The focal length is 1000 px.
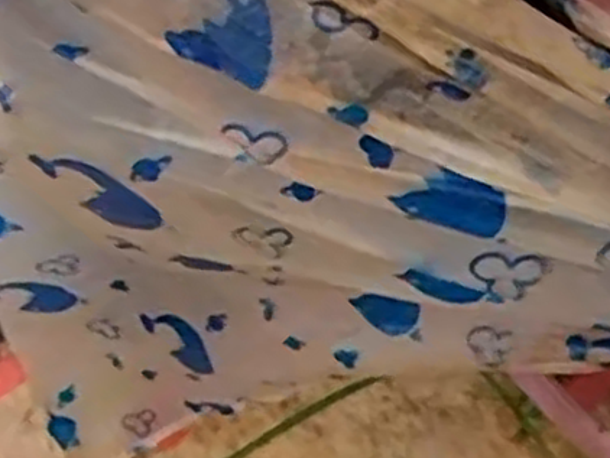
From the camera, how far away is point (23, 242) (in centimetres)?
60.5

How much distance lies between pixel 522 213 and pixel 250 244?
131mm

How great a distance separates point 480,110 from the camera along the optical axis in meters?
0.328

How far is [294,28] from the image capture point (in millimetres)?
347

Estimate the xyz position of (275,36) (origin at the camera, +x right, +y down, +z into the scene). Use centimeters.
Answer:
(-1.0, -6.7, 34.9)

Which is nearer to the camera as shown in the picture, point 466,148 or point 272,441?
point 466,148

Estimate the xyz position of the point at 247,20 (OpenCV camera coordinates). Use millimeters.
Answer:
(-20, -74, 353)

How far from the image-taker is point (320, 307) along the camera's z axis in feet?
1.863

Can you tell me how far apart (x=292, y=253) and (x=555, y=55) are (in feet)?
0.548

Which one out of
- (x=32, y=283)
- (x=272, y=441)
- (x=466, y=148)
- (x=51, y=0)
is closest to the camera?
(x=466, y=148)

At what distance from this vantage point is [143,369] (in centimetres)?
70.9

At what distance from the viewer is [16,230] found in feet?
1.945

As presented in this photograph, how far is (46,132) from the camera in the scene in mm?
417

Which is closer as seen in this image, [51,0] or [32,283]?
[51,0]

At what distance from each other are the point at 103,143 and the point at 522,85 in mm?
176

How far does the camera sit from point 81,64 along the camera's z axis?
15.99 inches

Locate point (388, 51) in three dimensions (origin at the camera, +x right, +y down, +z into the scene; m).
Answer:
(0.029, -0.061, 0.340)

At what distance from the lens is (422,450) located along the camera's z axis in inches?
29.19

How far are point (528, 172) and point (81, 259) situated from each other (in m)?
0.363

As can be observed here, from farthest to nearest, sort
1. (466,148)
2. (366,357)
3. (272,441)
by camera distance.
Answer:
(272,441), (366,357), (466,148)

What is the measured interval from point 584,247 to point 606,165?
0.123 ft
